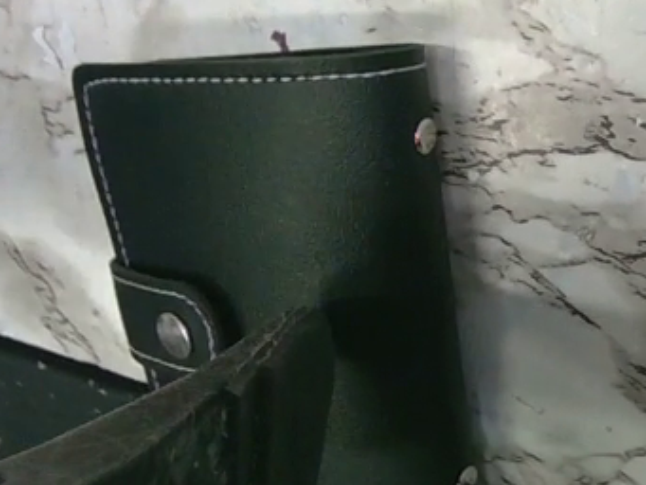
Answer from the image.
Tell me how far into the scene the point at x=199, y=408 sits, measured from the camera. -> 10.3 cm
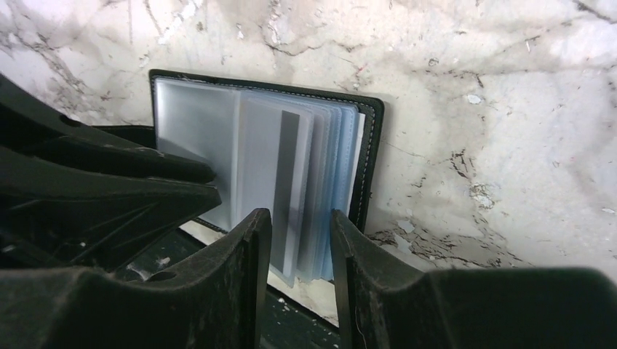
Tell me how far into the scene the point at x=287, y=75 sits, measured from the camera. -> 16.9 cm
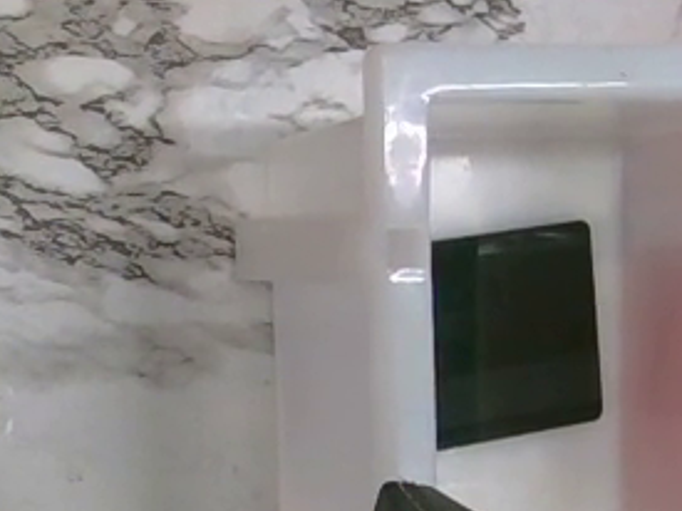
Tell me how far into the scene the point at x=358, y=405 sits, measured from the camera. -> 20.7 cm
